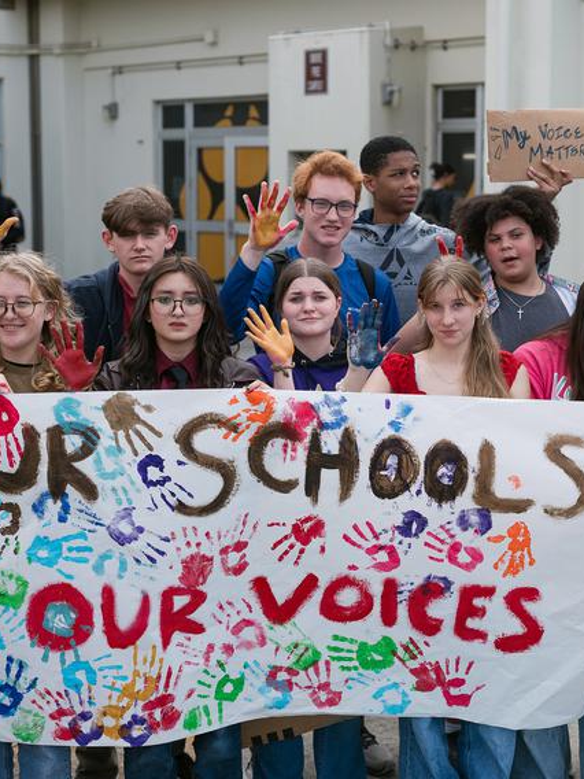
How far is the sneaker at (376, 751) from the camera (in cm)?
476.6
